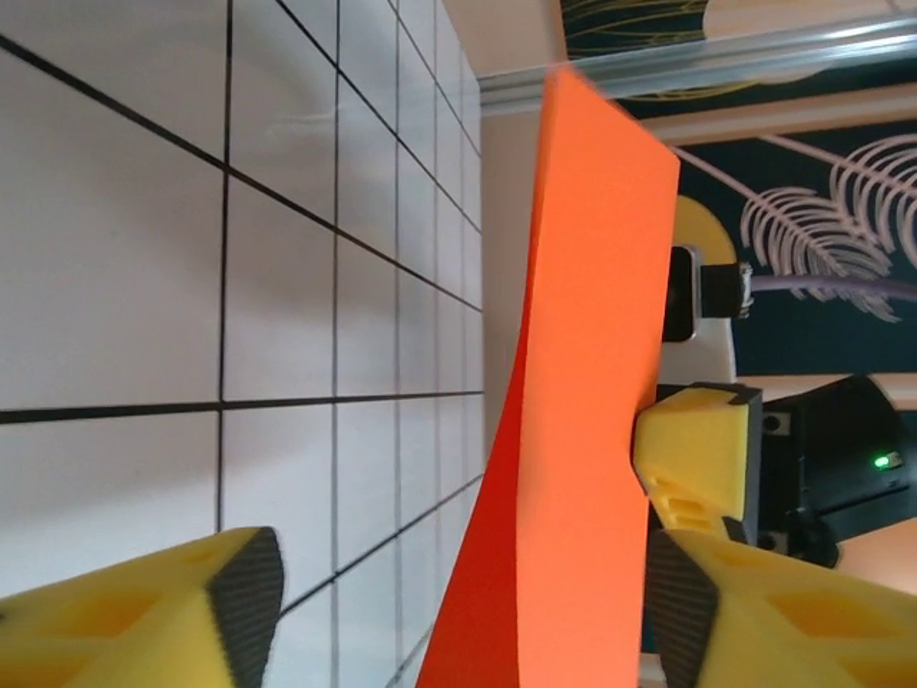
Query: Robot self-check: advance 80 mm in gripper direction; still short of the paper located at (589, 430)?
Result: no
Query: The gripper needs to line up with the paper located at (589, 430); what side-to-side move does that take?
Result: 3.4 cm to the right
